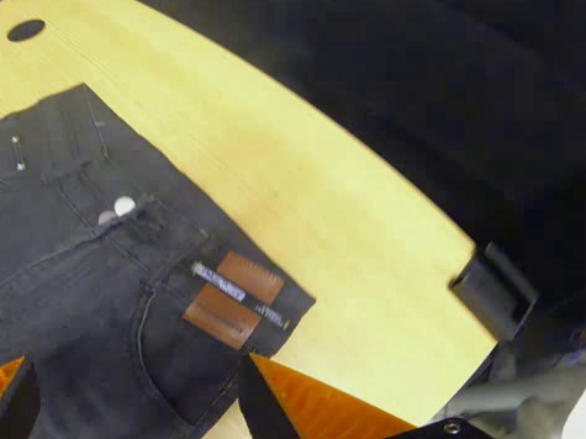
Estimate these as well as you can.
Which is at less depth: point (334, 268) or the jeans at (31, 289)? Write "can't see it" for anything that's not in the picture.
the jeans at (31, 289)
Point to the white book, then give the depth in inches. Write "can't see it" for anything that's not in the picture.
can't see it
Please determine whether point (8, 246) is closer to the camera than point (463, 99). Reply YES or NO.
YES
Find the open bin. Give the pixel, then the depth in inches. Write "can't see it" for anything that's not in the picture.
can't see it
